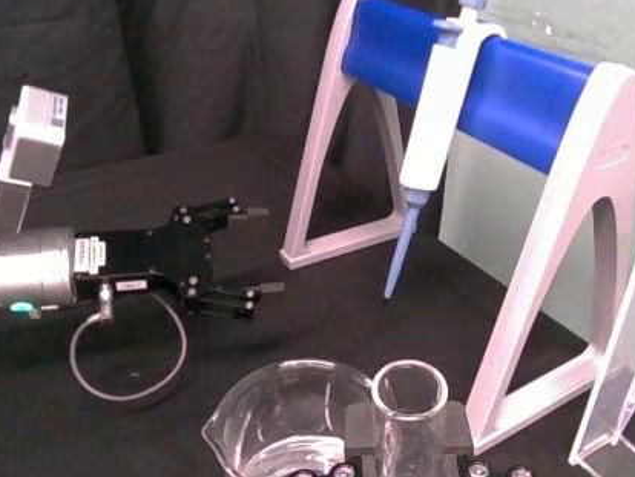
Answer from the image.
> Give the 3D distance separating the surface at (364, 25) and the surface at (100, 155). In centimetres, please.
47.3cm
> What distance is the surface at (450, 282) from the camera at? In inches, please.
24.6in
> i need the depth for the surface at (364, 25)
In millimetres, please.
527mm
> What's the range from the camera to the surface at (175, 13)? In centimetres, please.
81.1cm
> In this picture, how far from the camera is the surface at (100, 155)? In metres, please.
0.849m
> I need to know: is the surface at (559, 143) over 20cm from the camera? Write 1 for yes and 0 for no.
1
